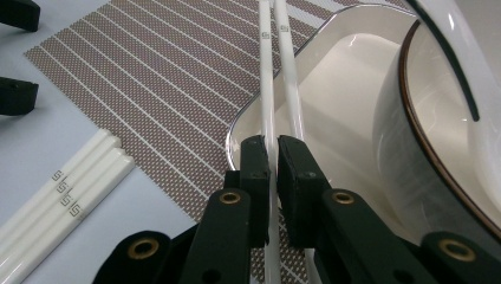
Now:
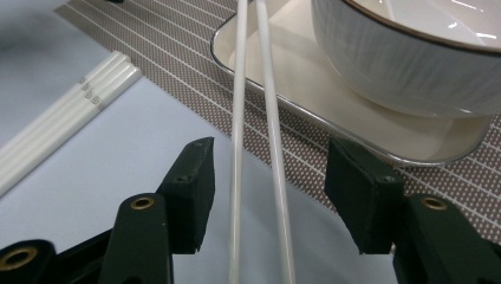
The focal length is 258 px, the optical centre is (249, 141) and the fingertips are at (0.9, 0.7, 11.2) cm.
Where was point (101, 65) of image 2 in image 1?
[82, 151]
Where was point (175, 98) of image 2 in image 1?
[175, 203]
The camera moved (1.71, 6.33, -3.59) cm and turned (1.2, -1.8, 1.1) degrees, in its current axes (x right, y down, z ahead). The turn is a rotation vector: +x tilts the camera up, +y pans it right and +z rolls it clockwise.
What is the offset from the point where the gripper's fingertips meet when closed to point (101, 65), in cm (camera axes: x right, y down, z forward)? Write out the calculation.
Same point in image 1: (82, 151)
Lens distortion: small
Without the rotation = (82, 151) rotated by (-1.2, 1.8, -1.1) degrees = (93, 159)
Disparity in y = 159 − 65 = 94 px
Pixels from centre = 159 − 141 = 18 px
Depth = (focal length × move down − pixels from centre × move ahead) ÷ disparity = (258 × 6.33 − 18 × (-3.59)) ÷ 94 = (1633.14 − (-64.62)) ÷ 94 = 1697.76 ÷ 94 = 18.1 cm
Right of the camera ≈ -10.6 cm
Down from the camera ≈ -5.4 cm
From the fingertips = (right, down, depth) − fingertips = (-10.6, -5.4, 18.1) − (0.9, 0.7, 11.2) = (-11.5, -6.1, 6.9) cm
Would the fingertips close on that exact spot? no
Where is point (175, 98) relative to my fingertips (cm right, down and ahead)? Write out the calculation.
Same point in image 1: (175, 203)
Lens distortion: small
Without the rotation = (175, 203) rotated by (-1.2, 1.8, -1.1) degrees = (185, 210)
Disparity in y = 210 − 98 = 112 px
Pixels from centre = 210 − 141 = 69 px
Depth = (focal length × move down − pixels from centre × move ahead) ÷ disparity = (258 × 6.33 − 69 × (-3.59)) ÷ 112 = (1633.14 − (-247.71)) ÷ 112 = 1880.85 ÷ 112 = 16.8 cm
Right of the camera = (x − centre x) × depth ÷ focal length = (175 − 249) × 16.8 ÷ 258 = -4.8 cm
Down from the camera = (y − centre y) × depth ÷ focal length = (98 − 141) × 16.8 ÷ 258 = -2.8 cm
From the fingertips = (right, down, depth) − fingertips = (-4.8, -2.8, 16.8) − (0.9, 0.7, 11.2) = (-5.7, -3.5, 5.6) cm
Would the fingertips close on that exact spot? no
